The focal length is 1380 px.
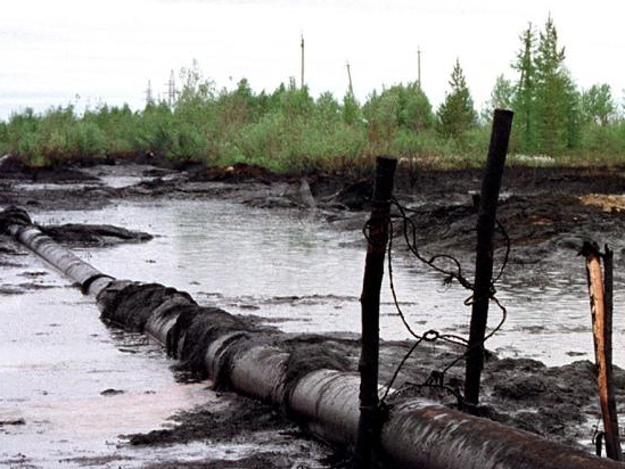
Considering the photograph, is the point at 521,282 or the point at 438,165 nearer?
the point at 521,282

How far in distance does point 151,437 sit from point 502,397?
2582 mm

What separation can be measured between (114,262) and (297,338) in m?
9.53

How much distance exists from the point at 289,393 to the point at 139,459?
1.37 m

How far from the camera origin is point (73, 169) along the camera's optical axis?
184 feet

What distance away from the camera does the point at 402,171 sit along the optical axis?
4533 cm

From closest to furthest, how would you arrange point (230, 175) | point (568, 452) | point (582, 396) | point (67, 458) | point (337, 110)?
1. point (568, 452)
2. point (67, 458)
3. point (582, 396)
4. point (230, 175)
5. point (337, 110)

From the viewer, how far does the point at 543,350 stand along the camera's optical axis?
1220 centimetres

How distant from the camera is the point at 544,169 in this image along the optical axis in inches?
1944

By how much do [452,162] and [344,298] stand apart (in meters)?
34.8

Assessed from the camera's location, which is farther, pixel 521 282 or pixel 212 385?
pixel 521 282

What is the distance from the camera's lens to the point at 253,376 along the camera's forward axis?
9725mm

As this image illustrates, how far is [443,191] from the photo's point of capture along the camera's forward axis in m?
40.0

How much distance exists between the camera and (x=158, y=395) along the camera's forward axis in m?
10.1

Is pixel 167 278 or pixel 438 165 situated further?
pixel 438 165

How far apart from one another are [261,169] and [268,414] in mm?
40116

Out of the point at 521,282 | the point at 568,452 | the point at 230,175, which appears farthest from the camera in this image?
the point at 230,175

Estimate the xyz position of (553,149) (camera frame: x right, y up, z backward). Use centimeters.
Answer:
(1088, 382, -6227)

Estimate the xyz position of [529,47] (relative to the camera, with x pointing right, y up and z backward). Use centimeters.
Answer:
(1052, 906, -6686)

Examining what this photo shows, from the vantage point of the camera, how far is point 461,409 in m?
7.76

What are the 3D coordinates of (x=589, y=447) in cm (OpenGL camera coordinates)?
(161, -124, -805)

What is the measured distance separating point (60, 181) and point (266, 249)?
1025 inches

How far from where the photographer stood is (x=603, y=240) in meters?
22.5
